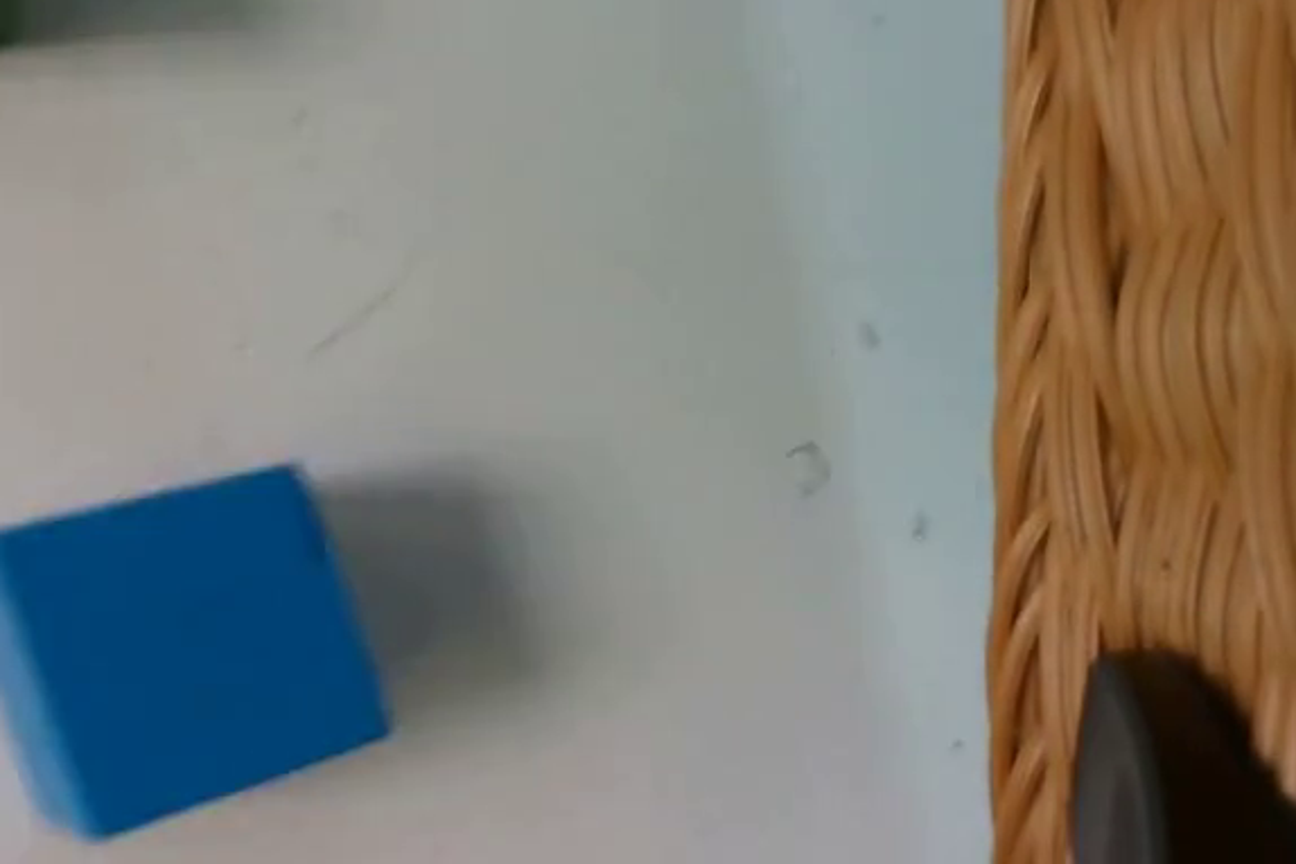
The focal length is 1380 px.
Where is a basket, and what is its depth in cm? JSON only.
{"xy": [1222, 425], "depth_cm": 10.2}
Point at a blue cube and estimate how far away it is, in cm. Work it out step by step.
Pixel: (188, 662)
Edges: (136, 501), (220, 796)
Apparent size = √((220 − 136)² + (796 − 501)²) = 307 px
Real size ≈ 5.0 cm
Depth = focal length × real size / apparent size = 1380 × 5.0 / 307 = 22.5 cm
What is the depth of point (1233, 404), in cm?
10.1
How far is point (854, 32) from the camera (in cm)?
42.0
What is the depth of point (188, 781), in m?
0.222
